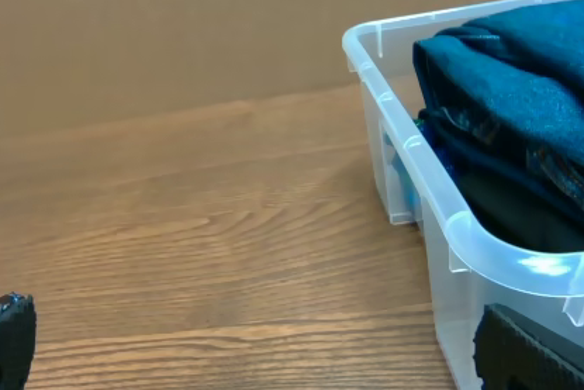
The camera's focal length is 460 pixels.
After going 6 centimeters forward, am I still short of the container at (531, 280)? No.
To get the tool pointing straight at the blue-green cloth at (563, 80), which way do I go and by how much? Right by 15.7 centimeters / up by 0.8 centimeters.
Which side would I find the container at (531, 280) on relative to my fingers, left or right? Right.
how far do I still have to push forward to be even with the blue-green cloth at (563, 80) 15.4 centimeters.
